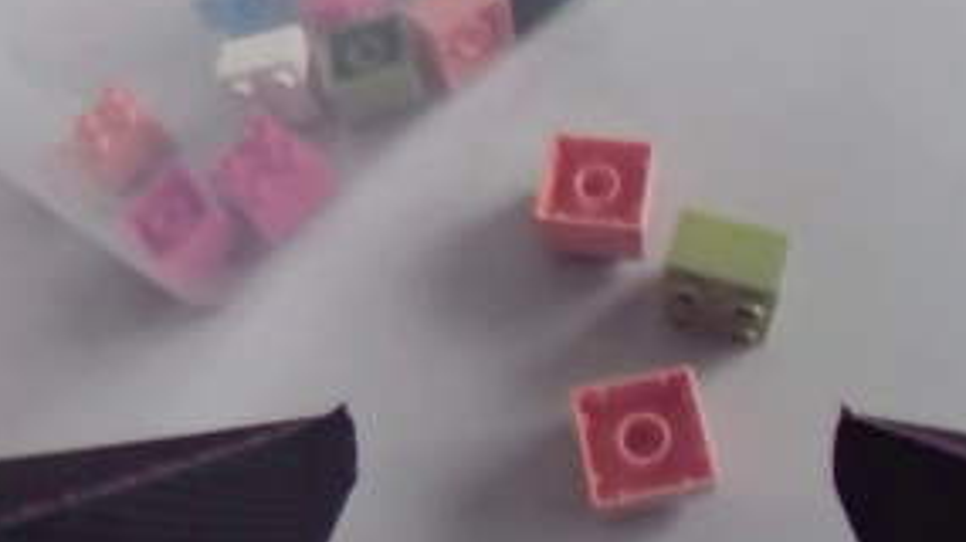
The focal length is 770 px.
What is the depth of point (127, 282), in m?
0.25
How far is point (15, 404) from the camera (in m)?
0.22
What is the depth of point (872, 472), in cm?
9.9
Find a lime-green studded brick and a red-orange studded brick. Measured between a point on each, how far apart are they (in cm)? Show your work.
Lime-green studded brick: at (723, 276), depth ≈ 19.7 cm
Red-orange studded brick: at (594, 191), depth ≈ 23.4 cm
Gap in the image plane ≈ 4.1 cm
Depth gap = 23.4 - 19.7 = 3.7 cm
Straight-line distance = √(gap in the image plane² + depth gap²) = √(4.1² + 3.7²) = 5.5 cm
